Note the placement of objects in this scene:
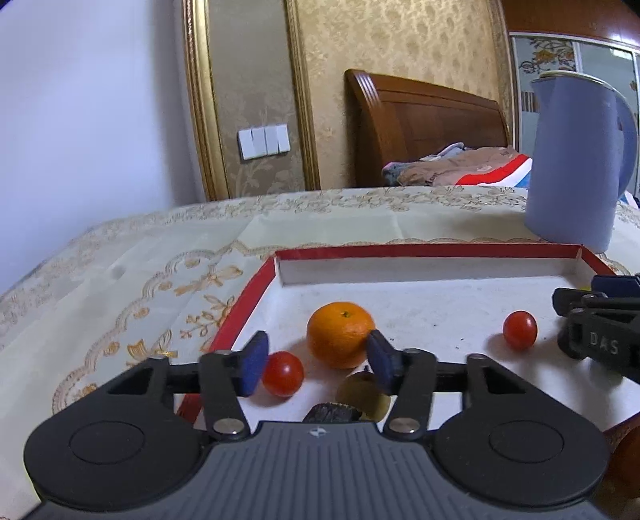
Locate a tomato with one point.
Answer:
[283, 374]

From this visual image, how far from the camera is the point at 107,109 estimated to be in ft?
1.987

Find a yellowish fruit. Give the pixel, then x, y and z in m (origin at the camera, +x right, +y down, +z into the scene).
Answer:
[362, 395], at (0.021, 0.060, 0.131)

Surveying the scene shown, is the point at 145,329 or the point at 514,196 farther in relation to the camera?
the point at 514,196

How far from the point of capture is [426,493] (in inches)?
1.55

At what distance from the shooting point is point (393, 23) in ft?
3.551

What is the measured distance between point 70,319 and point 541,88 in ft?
2.080

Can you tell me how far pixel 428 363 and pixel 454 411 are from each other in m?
0.079

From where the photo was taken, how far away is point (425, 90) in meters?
1.261

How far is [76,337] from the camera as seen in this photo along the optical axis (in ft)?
0.730

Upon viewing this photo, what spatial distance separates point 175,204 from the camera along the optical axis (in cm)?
84.0

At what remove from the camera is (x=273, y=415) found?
0.152 metres

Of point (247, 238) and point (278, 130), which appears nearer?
point (247, 238)

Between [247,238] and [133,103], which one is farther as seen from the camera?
[133,103]

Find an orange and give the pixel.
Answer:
(341, 334)

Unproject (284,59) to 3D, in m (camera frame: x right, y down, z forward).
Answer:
(-0.108, -0.683, 0.809)

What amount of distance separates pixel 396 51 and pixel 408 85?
0.673 ft

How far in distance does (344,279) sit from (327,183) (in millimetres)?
911

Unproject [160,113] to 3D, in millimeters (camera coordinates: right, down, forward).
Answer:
(-465, -454, 714)

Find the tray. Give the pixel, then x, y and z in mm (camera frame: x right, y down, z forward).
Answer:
(436,251), at (103, -13, 246)

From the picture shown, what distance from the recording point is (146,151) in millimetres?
730
